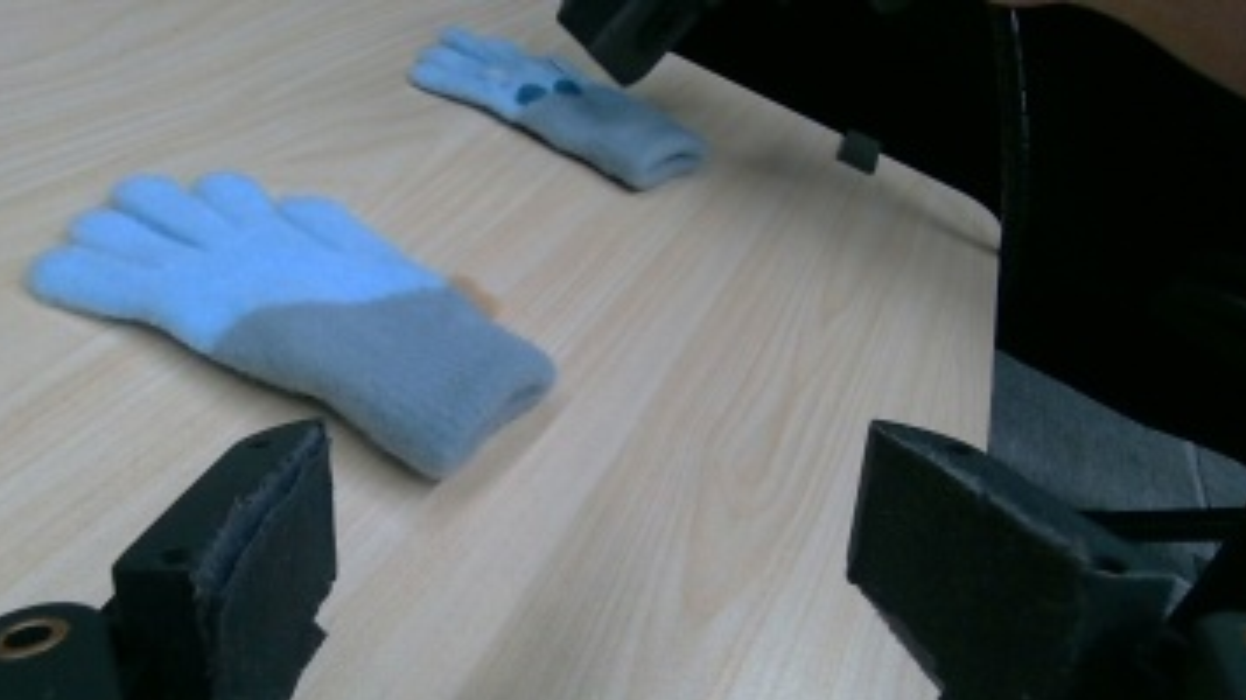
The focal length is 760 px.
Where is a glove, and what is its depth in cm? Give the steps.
Position in the image: (257, 274)
Endpoints: (97, 210), (531, 407)
Size in pixels = sqrt((531 - 97)**2 + (407 - 210)**2) = 477 px
True size ~ 13.4 cm
Distance from the camera = focal length * true size / size in pixels = 760 * 13.4 / 477 = 21.4 cm
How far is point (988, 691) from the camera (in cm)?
7.7
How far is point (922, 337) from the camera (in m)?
0.296
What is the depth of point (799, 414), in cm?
24.2
